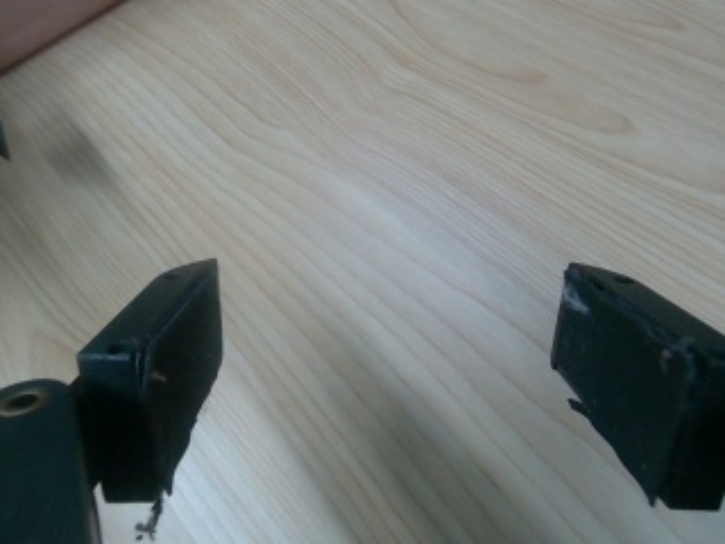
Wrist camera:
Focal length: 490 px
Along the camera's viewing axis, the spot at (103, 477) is 69 mm out.
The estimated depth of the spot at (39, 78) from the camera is 255 mm.
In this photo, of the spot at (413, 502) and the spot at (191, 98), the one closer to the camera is the spot at (413, 502).
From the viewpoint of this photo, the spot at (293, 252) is 185 mm away.
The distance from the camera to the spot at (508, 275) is 171 mm.
